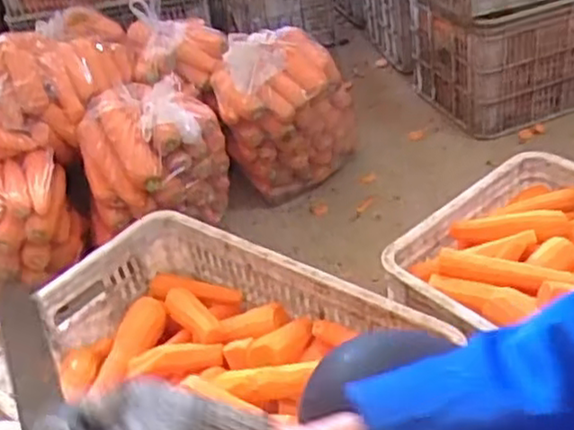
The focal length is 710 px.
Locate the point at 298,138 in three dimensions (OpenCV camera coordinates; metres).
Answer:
(0.023, -0.157, 1.439)

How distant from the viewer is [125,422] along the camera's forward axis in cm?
32.2

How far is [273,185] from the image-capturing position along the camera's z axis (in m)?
1.476

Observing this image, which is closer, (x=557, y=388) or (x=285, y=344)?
(x=557, y=388)

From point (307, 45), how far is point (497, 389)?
4.093 ft

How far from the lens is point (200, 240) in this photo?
3.404 feet

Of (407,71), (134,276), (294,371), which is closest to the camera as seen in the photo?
(294,371)

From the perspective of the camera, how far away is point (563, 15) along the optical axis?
1506mm

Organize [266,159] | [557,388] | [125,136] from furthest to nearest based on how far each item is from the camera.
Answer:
[266,159] → [125,136] → [557,388]

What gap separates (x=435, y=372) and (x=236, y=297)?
2.264 feet

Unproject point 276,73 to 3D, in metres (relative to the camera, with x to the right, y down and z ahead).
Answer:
(-0.020, -0.277, 1.380)

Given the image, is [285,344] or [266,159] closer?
[285,344]

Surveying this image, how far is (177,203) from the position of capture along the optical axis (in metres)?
1.332

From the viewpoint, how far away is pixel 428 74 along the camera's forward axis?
180.3cm

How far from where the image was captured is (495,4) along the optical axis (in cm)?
144.9

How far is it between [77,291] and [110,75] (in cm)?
73.0

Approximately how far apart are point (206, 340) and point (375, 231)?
584 millimetres

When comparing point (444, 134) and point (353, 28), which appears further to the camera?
point (353, 28)

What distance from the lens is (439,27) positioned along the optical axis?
1.620 m

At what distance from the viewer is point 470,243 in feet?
3.068

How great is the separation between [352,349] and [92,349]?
626 mm

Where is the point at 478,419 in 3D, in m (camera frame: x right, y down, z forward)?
(0.085, 0.091, 0.312)

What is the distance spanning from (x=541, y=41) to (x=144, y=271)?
1016 mm
